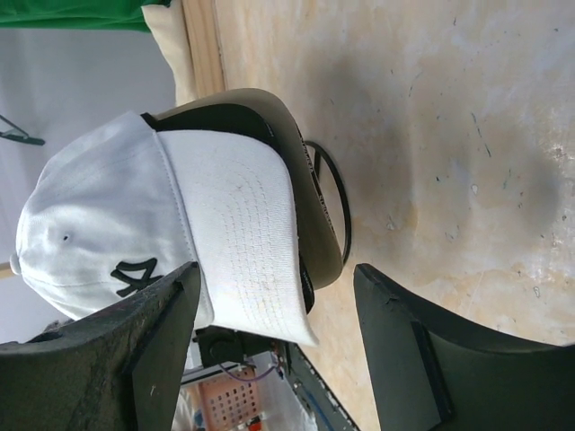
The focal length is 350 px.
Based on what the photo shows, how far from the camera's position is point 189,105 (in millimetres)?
250

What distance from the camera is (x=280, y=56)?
15.00 inches

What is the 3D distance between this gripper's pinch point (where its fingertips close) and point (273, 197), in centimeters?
4.7

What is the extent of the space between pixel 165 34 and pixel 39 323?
72.1 centimetres

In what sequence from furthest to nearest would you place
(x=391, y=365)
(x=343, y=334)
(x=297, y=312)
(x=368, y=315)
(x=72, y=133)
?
(x=72, y=133) > (x=343, y=334) > (x=297, y=312) > (x=368, y=315) > (x=391, y=365)

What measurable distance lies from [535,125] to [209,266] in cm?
17.9

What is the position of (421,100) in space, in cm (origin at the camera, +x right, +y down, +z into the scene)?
(7.9, -7.0, 20.5)

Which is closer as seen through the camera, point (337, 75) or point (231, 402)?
point (337, 75)

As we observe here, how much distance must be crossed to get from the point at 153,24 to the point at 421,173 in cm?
55.0

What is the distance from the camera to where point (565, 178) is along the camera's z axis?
14.2cm

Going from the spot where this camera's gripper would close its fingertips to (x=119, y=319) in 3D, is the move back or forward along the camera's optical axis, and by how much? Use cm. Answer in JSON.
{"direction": "back", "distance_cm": 6.4}

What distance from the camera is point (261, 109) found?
0.705 ft

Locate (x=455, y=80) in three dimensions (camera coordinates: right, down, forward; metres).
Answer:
(0.087, -0.072, 0.181)

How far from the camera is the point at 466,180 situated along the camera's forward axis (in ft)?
0.618

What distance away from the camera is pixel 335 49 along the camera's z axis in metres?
0.279

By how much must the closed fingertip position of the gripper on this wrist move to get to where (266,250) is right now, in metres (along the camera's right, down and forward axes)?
(-0.007, -0.003, 0.038)

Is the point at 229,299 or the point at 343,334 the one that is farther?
the point at 343,334

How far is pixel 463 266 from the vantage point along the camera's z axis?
0.204m

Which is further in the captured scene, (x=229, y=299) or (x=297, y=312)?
(x=229, y=299)

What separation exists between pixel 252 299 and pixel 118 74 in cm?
77.4

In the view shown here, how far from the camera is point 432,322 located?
0.083m

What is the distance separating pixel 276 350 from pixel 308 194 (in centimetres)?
53.1

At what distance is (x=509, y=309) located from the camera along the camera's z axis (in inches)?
7.10

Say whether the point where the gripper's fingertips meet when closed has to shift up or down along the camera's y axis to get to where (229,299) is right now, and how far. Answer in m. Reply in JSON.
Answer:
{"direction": "down", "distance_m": 0.029}

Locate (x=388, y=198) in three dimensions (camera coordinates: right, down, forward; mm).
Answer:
(74, -14, 258)

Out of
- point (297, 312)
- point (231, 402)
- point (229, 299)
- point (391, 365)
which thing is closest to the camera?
point (391, 365)

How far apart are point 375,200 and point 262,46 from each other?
265mm
